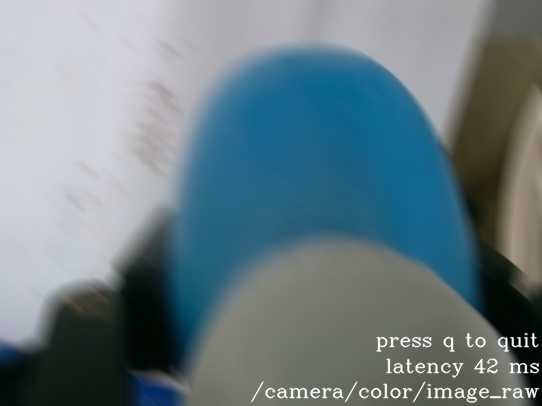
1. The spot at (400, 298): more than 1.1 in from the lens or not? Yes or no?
Yes.
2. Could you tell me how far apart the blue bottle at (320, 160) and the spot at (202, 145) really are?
1 in.
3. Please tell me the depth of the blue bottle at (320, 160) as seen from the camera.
3 in.
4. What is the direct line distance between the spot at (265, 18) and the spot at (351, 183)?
10 in.
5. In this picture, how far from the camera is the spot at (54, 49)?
12 in.
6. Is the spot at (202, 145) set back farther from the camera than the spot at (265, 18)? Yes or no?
No.
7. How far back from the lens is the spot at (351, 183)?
3 in.
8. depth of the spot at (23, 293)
13 in.
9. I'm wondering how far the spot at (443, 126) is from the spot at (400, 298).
11 in.
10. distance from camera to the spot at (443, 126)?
12 in.
